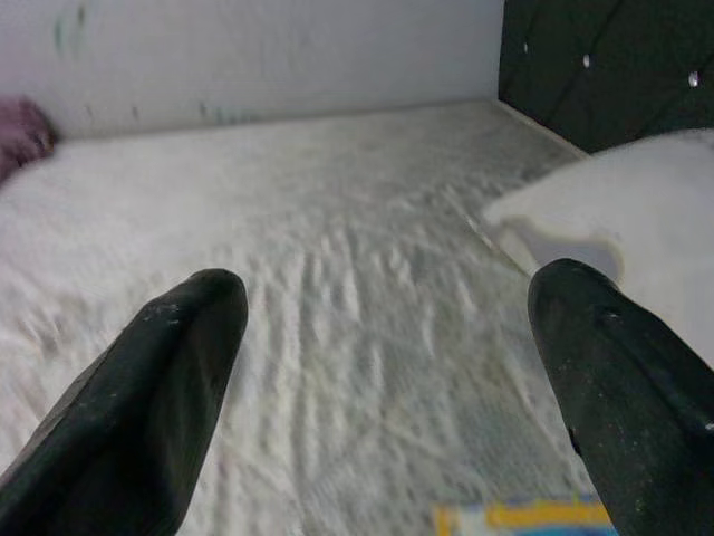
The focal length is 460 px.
Are the camera and the spot at x=509, y=169 less than 54 in apart?

Yes.

How much is the distance from the spot at x=34, y=116 to the spot at x=301, y=370? (in inches) Use a full sentence.

The spot at x=34, y=116 and the spot at x=301, y=370 are 45.8 in apart.

In this image, which is closer: the spot at x=549, y=127 or the spot at x=311, y=182? Use a full sentence.

Of the two, the spot at x=549, y=127 and the spot at x=311, y=182, the one nearest the camera is the spot at x=311, y=182.

How far back from the lens is the spot at x=277, y=396? (in inches) Use a full sentence.

The distance from the camera to the spot at x=277, y=396 is 17.0 in.

what's the real distance the spot at x=311, y=182 to the spot at x=268, y=407
(in inches) Use a full sentence.

In the real scene, the spot at x=311, y=182 and the spot at x=268, y=407 are separated by 20.8 in, point to point.

Which of these is closer to the viewer: the spot at x=268, y=407 or the spot at x=34, y=116? Use a full sentence.

Out of the spot at x=268, y=407 and the spot at x=34, y=116, closest to the camera is the spot at x=268, y=407.

Let me know the depth of the spot at x=301, y=370. (in inches) Use a full sentence.

From where the picture was taken, the spot at x=301, y=370 is about 18.1 in away.

how far away is the spot at x=277, y=396 from the spot at x=509, y=169
(in inches) Use a full sentence.

Going straight from the spot at x=509, y=169 to the spot at x=277, y=396 covers 24.6 in.

